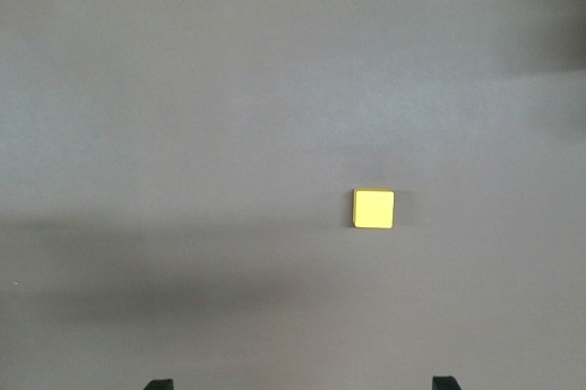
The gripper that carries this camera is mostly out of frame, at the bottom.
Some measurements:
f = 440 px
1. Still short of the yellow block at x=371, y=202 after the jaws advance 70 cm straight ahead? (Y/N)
N
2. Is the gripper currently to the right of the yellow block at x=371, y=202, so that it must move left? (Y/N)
N
